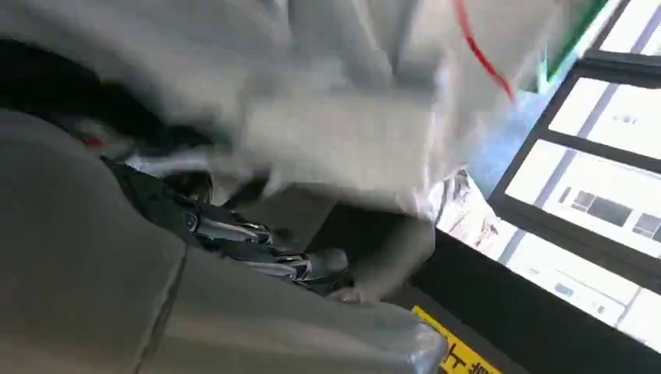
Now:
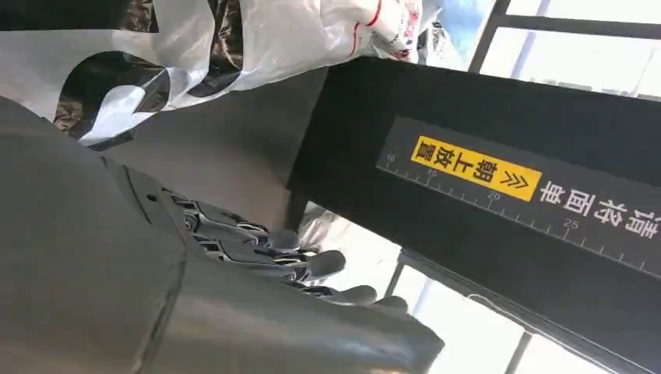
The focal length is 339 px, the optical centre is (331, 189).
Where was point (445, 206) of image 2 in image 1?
out of view
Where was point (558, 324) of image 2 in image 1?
out of view
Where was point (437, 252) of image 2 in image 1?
out of view
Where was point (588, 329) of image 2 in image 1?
out of view
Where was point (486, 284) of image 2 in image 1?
out of view
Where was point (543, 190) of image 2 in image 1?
out of view
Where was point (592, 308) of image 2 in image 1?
out of view
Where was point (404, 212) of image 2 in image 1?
out of view
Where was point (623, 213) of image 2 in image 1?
out of view
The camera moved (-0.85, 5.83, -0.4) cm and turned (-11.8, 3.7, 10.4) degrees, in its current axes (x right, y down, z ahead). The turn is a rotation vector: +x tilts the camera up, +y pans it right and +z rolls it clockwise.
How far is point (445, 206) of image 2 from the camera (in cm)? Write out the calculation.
In image 1: out of view, so can't triangulate
Estimated depth ≈ 25.6 cm
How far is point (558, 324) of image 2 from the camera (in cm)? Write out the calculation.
In image 1: out of view, so can't triangulate
Estimated depth ≈ 20.0 cm
